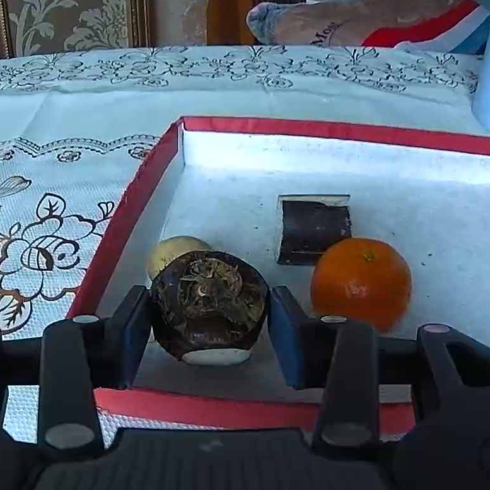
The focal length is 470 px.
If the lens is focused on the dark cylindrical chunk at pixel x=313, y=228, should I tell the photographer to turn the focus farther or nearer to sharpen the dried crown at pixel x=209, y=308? Nearer.
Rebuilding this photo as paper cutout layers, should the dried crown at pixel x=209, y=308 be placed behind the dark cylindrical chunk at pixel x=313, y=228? No.
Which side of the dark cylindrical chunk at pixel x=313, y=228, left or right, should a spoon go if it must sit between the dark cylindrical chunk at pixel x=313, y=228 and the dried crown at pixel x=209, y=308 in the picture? Left.
